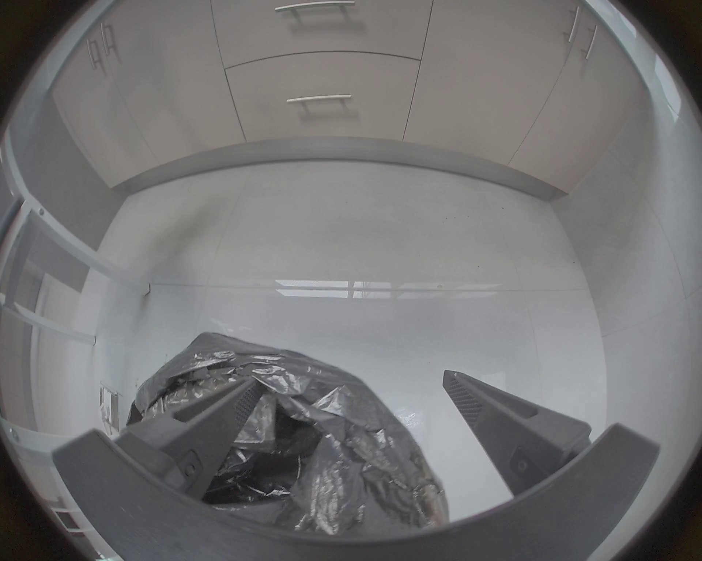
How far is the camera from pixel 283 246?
42.2 centimetres

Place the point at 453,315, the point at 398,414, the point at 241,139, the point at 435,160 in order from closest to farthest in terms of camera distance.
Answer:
the point at 398,414, the point at 453,315, the point at 241,139, the point at 435,160

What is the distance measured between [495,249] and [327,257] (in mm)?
461

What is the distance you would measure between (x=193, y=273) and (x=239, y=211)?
20.8 centimetres

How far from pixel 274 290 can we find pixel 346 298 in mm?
152

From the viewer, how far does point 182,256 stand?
40.1 centimetres

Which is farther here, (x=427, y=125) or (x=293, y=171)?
(x=293, y=171)

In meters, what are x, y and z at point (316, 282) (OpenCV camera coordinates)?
(-0.072, 0.003, 0.389)

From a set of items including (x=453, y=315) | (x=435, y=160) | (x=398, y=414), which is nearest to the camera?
(x=398, y=414)

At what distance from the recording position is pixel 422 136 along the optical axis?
429mm

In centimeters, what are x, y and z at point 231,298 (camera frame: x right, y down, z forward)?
(-25.9, 3.7, 36.6)

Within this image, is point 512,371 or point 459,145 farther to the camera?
point 459,145

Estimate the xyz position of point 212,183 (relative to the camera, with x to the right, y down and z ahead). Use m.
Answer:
(-0.484, -0.341, 0.520)

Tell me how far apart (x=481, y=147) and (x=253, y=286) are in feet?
2.399

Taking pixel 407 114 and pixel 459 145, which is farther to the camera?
pixel 459 145

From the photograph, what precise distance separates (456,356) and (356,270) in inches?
10.73

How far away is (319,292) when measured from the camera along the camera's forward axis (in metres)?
0.381

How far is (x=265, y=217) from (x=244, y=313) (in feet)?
0.836

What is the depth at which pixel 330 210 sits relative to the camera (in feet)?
1.545

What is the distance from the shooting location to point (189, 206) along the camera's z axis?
475 mm

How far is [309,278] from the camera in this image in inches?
15.43

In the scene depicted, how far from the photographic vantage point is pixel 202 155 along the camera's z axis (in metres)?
0.460

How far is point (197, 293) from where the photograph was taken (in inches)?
14.36
